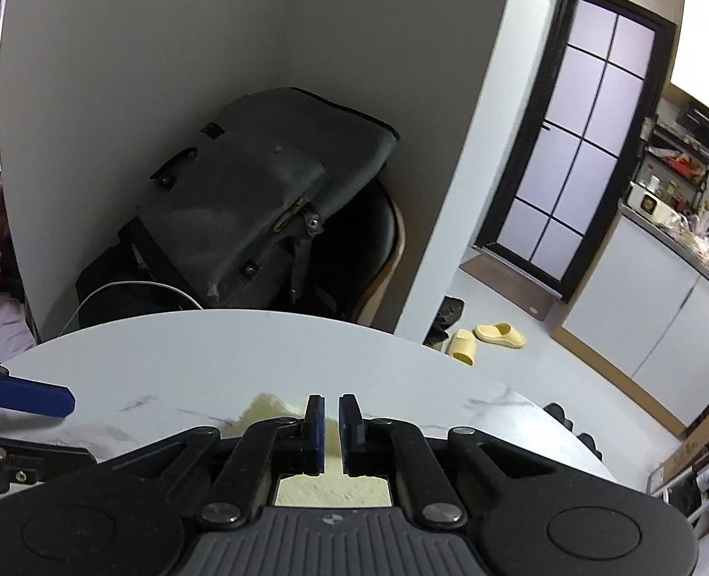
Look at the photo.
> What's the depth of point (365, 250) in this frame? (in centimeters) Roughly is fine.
About 59 centimeters from the camera.
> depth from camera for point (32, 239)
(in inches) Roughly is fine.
Approximately 20 inches.
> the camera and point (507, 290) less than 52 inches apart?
no
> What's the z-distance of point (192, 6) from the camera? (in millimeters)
Roughly 511 millimeters.
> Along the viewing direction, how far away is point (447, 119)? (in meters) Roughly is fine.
0.58 meters.
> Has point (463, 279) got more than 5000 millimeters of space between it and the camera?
no
